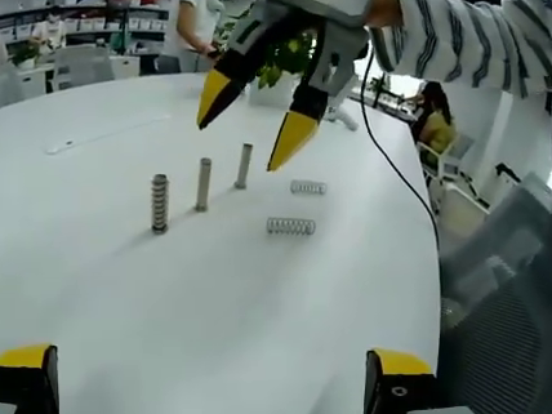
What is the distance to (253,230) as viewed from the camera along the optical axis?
11.20 inches

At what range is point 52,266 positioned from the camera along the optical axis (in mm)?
168

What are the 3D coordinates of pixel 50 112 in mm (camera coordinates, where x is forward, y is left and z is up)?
(494, 561, 265)

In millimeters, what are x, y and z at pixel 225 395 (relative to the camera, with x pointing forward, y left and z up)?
(137, 26, -116)

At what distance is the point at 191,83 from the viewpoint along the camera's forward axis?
103.5 centimetres

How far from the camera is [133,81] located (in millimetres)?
944

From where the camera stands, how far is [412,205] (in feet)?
1.526

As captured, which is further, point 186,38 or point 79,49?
point 79,49

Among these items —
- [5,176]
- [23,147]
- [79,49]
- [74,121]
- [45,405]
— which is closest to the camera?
[45,405]

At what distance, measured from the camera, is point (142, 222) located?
0.249m

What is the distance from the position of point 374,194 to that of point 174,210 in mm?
334

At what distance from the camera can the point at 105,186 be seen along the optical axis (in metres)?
0.283

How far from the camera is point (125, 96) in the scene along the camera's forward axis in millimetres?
700

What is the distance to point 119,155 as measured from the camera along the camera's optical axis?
1.177 ft

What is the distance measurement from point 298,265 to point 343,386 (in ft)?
0.403

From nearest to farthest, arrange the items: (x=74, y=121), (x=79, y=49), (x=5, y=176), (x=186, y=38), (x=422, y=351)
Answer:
(x=422, y=351)
(x=5, y=176)
(x=74, y=121)
(x=186, y=38)
(x=79, y=49)

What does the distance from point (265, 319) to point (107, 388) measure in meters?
0.124

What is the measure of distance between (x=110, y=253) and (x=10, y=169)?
274mm

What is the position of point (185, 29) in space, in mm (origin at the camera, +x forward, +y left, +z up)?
(1234, 446, 1017)

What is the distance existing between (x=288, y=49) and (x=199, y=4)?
0.957m

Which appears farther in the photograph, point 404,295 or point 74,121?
point 74,121

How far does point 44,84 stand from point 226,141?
108.83 inches
